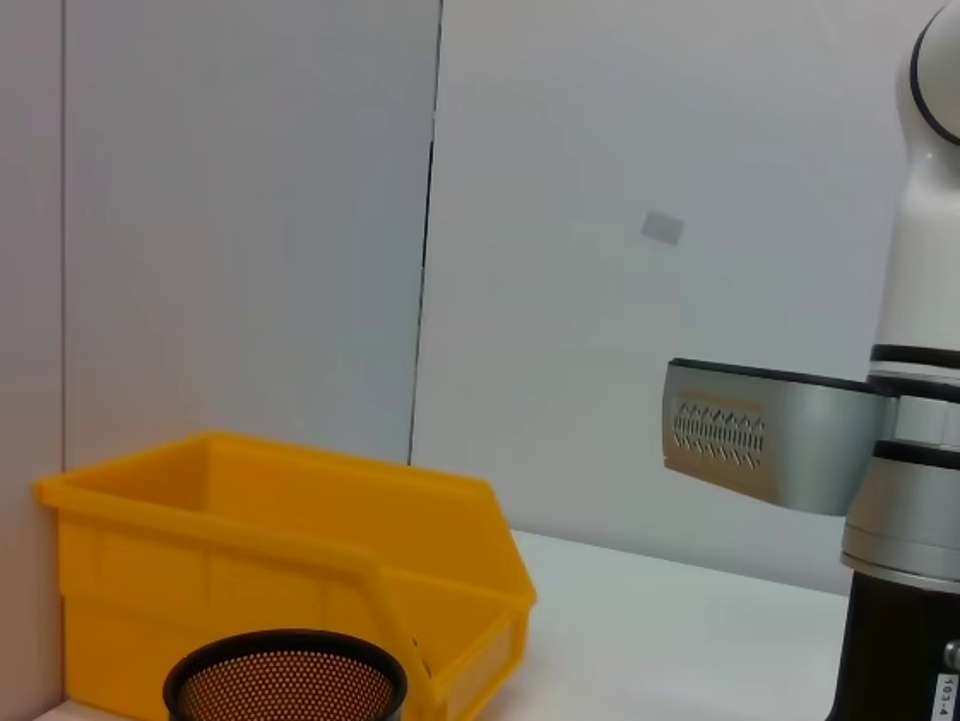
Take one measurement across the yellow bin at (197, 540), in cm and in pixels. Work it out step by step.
Real size ≈ 23.8 cm
Edges: (59, 558), (526, 631)
Apparent size = √((526 - 59)² + (631 - 558)²) = 473 px
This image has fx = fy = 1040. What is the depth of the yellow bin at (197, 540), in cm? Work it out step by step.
Distance from the camera = focal length · real size / apparent size = 1040 · 23.8 / 473 = 52.3 cm
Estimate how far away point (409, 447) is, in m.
0.910
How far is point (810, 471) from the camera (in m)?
0.373
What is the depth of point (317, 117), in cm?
69.0
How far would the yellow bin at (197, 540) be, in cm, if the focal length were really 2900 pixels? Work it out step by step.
Distance from the camera = focal length · real size / apparent size = 2900 · 23.8 / 473 = 145.9 cm
